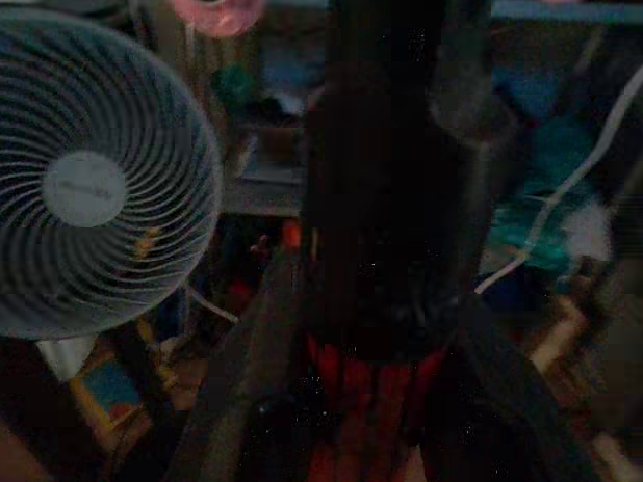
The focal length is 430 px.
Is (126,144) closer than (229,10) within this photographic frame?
Yes

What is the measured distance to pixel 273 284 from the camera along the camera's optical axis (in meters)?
0.073

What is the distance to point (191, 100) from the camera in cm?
37.6

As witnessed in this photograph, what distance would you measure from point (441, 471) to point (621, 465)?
3.542ft

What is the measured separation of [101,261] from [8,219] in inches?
2.73

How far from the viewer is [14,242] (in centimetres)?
31.1

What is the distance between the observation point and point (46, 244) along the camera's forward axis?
323 millimetres

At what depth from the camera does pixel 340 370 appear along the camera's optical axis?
0.201 feet

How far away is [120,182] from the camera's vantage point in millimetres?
339

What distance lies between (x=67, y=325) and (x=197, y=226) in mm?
135

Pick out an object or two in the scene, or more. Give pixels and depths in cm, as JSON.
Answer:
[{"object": "red handle", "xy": [375, 409], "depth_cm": 6.5}]

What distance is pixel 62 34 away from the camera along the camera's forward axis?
11.96 inches

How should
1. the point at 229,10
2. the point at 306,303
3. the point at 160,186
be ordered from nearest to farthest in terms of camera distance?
the point at 306,303, the point at 160,186, the point at 229,10

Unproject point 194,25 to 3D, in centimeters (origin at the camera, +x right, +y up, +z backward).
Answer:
(-17.4, 29.6, -58.1)

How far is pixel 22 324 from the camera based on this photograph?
0.311 metres

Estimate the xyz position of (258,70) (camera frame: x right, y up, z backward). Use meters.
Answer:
(-0.134, 0.366, -0.906)

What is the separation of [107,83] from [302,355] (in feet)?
1.126
